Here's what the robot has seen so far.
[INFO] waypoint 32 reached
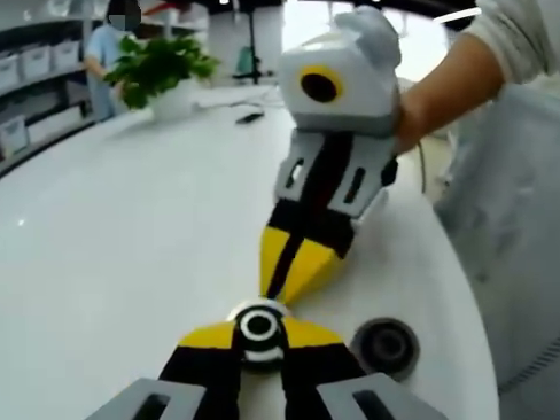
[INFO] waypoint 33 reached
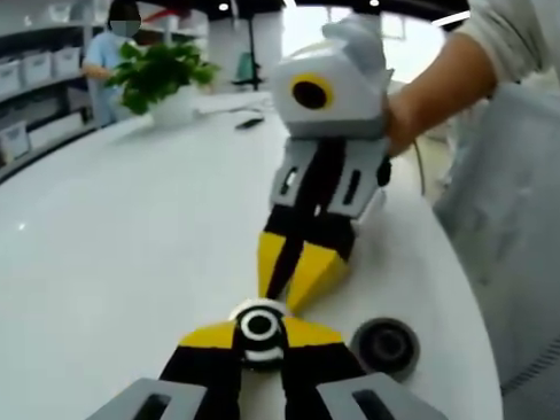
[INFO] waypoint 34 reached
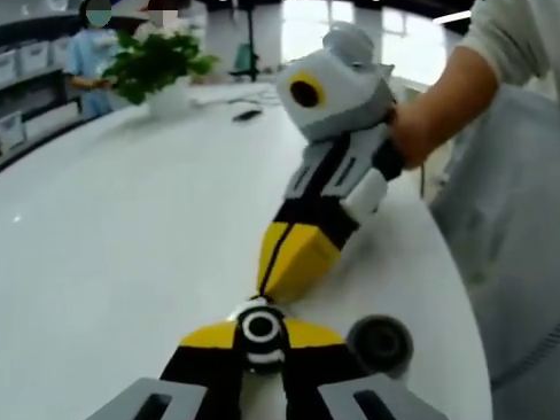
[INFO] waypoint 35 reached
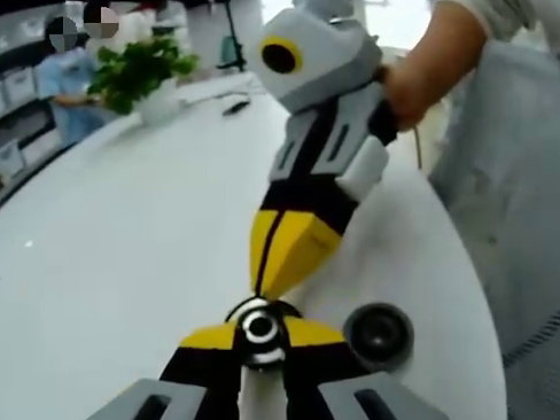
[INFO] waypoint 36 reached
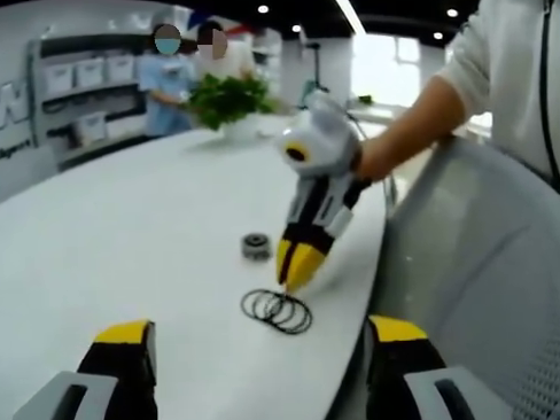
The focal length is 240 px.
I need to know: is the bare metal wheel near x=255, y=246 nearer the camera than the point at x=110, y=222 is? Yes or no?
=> Yes.
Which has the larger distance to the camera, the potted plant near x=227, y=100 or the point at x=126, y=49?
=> The point at x=126, y=49.
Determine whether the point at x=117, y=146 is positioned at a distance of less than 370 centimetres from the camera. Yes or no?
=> Yes.
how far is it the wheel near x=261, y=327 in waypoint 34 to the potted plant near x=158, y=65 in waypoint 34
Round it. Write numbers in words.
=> Seventy centimetres.
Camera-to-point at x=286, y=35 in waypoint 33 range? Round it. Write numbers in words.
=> Four hundred eleven centimetres.
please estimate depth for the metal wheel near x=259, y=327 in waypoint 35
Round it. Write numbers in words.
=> Twelve centimetres.
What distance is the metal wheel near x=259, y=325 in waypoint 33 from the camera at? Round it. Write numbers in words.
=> Thirteen centimetres.
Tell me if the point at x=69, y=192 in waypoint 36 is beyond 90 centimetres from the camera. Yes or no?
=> No.
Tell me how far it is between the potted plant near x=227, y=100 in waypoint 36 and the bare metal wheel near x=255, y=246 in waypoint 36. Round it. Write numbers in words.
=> Seventy-one centimetres.
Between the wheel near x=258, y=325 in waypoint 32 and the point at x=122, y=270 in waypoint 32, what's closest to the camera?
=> The wheel near x=258, y=325 in waypoint 32.
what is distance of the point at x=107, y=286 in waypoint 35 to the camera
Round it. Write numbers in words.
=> Seventeen centimetres.
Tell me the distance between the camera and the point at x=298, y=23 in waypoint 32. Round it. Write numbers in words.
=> Three hundred ninety-two centimetres.
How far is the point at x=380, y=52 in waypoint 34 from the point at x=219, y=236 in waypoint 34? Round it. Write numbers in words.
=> Five hundred thirty-six centimetres.
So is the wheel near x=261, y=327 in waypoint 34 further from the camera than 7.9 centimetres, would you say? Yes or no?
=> Yes.
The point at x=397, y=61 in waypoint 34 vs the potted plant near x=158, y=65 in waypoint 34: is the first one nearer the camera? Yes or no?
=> No.
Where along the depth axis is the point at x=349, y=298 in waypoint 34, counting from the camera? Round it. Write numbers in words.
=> Sixteen centimetres.
